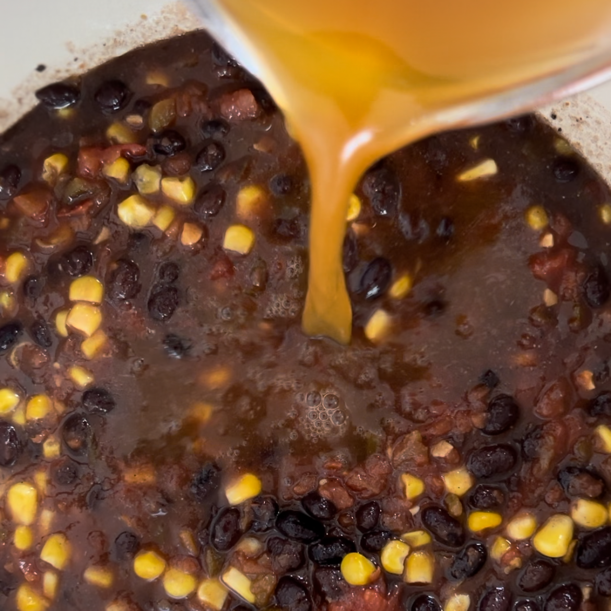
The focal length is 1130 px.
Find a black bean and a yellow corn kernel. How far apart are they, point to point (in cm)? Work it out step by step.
Black bean: pixel (383, 190), depth: about 26.3 cm
Yellow corn kernel: pixel (554, 536), depth: about 26.0 cm
Difference across the image: about 8.9 cm
Depth difference = 26.3 - 26.0 = 0.3 cm
Distance = sqrt(difference across the image^2 + depth difference^2) = sqrt(8.9^2 + 0.3^2) = 8.9 cm
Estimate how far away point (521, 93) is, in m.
0.216
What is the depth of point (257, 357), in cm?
27.5
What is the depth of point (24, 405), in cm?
27.6
